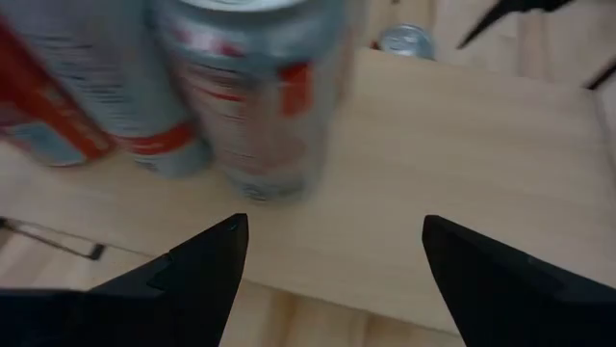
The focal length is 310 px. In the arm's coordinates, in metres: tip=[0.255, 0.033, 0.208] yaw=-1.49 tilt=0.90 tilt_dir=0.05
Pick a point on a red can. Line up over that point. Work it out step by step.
Red can: pixel (45, 125)
Spot straight below the gripper: (324, 280)
Gap right in the picture ≈ -0.141 m
Gap up in the picture ≈ 0.062 m
Picture right, in the arm's axes = (cos(yaw), sin(yaw)) = (cos(-1.49), sin(-1.49)) = (0.081, -0.997)
Picture up, in the arm's axes = (-sin(yaw), cos(yaw)) = (0.997, 0.081)
Move = gap right × picture right + gap up × picture up = -0.141 × (0.081, -0.997) + 0.062 × (0.997, 0.081) = (0.050, 0.146) m
Goal = tip + move = (0.255, 0.033) + (0.050, 0.146) = (0.305, 0.179) m
Length of the move = √(0.050² + 0.146²) = 0.154 m
Already lined up (within 0.02 m)? 0.154 ≥ 0.02, so no
